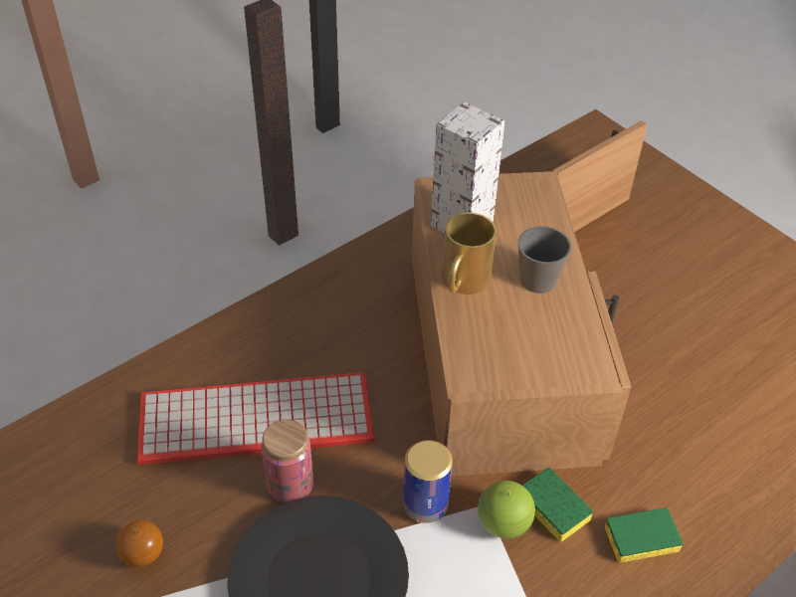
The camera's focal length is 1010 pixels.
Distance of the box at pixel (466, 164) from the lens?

Maybe 149cm.

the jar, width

That'd be about 7cm.

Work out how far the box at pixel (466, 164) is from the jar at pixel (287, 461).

It comes to 50cm.

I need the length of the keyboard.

About 36cm.

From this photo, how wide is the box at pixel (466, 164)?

10cm wide.

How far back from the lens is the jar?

It's roughly 141cm from the lens.

